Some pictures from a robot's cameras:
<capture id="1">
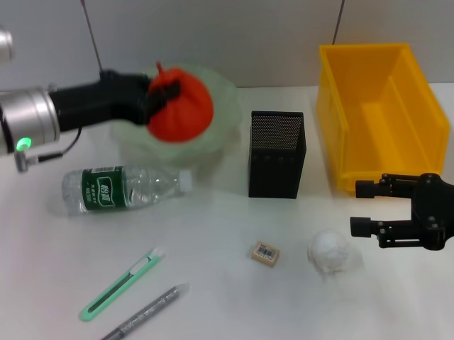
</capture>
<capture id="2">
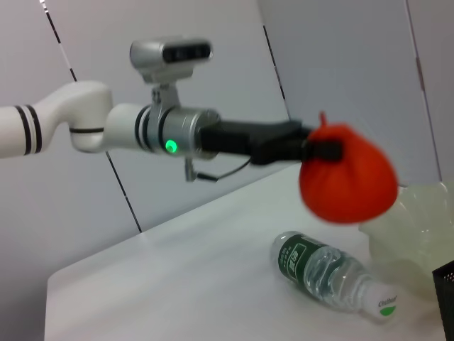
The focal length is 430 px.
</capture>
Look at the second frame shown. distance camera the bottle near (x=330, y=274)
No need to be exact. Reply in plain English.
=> The distance from the camera to the bottle near (x=330, y=274) is 463 mm.
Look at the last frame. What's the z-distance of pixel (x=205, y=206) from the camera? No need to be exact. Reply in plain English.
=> The depth of pixel (x=205, y=206) is 927 mm.
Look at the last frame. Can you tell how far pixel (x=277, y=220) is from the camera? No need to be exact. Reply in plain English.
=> Pixel (x=277, y=220) lies at roughly 748 mm from the camera.
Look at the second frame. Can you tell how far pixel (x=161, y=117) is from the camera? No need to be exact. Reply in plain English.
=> The distance from the camera to pixel (x=161, y=117) is 471 mm.
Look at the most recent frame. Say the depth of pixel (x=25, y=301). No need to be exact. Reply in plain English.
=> Measured from the camera, pixel (x=25, y=301) is 847 mm away.
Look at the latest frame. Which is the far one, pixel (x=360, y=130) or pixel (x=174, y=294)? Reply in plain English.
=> Of pixel (x=360, y=130) and pixel (x=174, y=294), the one sitting further away is pixel (x=360, y=130).
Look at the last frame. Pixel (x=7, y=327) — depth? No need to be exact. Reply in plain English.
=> Pixel (x=7, y=327) appears at a camera distance of 844 mm.
